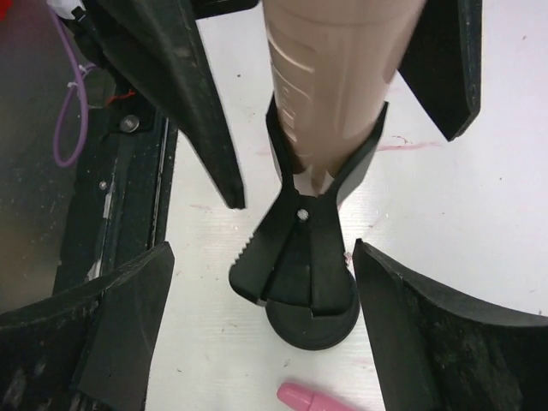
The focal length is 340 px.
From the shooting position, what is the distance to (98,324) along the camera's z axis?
8.7 cm

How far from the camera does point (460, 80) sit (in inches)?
3.87

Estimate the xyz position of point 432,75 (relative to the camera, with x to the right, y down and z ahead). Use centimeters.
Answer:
(5.1, -4.2, 10.8)

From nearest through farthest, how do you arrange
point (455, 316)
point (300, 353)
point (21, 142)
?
point (455, 316), point (300, 353), point (21, 142)

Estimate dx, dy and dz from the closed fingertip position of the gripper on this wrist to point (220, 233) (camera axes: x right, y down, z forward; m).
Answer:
(-0.066, 0.014, 0.287)

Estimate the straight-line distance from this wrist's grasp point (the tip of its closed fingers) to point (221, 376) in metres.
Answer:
0.29

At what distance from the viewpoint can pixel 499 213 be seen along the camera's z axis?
401 millimetres

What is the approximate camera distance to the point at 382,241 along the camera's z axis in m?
0.41

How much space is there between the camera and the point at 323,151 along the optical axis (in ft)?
0.35

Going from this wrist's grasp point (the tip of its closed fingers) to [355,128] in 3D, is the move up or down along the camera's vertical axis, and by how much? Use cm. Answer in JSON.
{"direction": "up", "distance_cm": 4.3}

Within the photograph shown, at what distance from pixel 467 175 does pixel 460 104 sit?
0.37m

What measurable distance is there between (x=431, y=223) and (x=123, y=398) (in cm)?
38.8

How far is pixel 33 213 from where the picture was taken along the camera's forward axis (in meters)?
0.48

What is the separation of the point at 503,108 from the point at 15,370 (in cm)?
54.6

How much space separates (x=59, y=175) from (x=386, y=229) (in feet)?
1.54

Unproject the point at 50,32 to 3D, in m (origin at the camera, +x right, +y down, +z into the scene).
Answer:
(-0.403, -0.312, 0.594)

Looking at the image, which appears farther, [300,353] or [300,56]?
[300,353]

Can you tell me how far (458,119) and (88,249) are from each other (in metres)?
0.47

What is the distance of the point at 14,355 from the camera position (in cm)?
6.0

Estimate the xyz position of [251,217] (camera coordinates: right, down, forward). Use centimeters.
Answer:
(-3.2, 1.4, 43.8)

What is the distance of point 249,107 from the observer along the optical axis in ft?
1.62

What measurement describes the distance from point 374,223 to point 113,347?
36.2cm

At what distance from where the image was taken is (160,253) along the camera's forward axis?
5.29 inches

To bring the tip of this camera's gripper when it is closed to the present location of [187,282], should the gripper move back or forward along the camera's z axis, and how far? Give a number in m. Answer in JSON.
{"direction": "forward", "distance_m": 0.272}

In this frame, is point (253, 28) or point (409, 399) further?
point (253, 28)

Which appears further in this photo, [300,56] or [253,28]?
[253,28]

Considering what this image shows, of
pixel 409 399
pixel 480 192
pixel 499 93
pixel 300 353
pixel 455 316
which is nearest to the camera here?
pixel 455 316
